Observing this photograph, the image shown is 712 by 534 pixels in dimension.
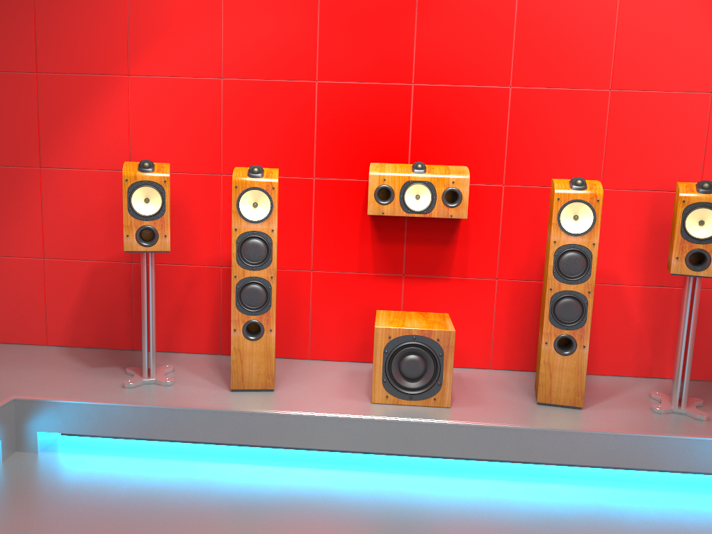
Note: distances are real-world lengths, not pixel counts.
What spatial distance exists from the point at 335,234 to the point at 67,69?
1.67 meters

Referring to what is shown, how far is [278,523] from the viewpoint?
88.9 inches

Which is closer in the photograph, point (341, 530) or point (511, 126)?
point (341, 530)

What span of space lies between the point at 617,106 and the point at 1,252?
134 inches

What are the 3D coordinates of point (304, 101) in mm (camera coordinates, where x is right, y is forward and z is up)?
(-268, 3228, 864)

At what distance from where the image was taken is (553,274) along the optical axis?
2.77m

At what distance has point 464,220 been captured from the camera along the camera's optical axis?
3266mm

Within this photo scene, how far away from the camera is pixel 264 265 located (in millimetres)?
2811

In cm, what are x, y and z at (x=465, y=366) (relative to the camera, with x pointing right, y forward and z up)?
(60, 338, -54)

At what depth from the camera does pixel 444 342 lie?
2.74 metres

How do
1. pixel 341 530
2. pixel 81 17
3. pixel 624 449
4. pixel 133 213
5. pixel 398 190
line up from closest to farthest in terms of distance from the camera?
pixel 341 530, pixel 624 449, pixel 133 213, pixel 398 190, pixel 81 17

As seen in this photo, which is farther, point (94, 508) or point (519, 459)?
point (519, 459)

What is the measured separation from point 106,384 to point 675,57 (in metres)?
3.22

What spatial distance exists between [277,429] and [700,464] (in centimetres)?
178

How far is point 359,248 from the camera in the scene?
332 centimetres

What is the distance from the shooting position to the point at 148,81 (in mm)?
3259

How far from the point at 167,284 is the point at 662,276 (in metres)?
2.66

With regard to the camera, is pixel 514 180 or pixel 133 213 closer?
pixel 133 213

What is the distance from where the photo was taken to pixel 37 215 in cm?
340

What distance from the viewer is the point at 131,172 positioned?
2767 millimetres

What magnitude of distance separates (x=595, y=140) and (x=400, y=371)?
5.15 feet

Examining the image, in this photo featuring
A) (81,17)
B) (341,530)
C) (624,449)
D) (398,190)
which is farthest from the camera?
(81,17)

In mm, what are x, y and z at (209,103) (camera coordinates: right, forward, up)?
(-773, 3257, 861)
